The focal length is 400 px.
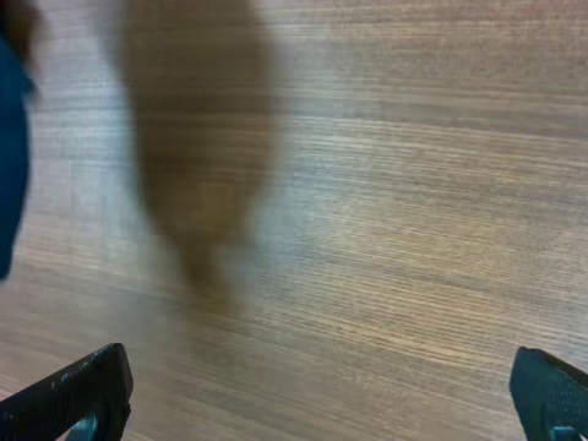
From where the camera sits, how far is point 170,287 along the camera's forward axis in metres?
0.334

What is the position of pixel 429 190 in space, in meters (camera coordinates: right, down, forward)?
(0.088, -0.020, 0.251)

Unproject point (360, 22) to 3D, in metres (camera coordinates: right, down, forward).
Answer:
(0.046, -0.135, 0.266)

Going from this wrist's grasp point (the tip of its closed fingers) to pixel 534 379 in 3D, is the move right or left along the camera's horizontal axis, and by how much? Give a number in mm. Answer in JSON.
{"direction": "right", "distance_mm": 44}

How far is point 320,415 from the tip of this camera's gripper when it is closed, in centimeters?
21.7

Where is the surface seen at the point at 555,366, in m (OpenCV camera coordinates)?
(0.053, 0.030, 0.075)

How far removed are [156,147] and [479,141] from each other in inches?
9.81

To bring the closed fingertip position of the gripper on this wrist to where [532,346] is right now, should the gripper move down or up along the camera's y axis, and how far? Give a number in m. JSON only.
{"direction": "down", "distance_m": 0.042}

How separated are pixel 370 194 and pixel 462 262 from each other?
0.244 feet

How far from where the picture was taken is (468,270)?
24.2 cm

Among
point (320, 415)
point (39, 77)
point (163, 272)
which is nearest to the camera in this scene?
point (320, 415)

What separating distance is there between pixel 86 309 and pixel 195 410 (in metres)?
0.137

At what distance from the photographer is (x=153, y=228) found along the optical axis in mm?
340

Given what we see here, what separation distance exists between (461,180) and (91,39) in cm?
33.6

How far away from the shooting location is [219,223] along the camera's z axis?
1.032 feet

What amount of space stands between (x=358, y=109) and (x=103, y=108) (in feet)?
0.751

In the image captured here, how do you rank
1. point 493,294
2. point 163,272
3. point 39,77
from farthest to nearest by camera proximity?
point 39,77 > point 163,272 > point 493,294

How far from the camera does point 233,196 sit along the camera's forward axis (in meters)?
0.309

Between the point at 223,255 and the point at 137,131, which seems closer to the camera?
the point at 223,255

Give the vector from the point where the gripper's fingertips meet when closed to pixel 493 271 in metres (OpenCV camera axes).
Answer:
(0.115, -0.003, 0.142)

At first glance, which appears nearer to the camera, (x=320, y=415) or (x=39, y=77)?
(x=320, y=415)

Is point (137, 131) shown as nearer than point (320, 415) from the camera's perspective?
No

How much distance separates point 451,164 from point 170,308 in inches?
9.60

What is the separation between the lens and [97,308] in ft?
1.204

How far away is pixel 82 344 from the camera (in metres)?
0.375

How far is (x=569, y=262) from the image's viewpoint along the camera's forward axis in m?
0.219

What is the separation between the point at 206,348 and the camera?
0.322 meters
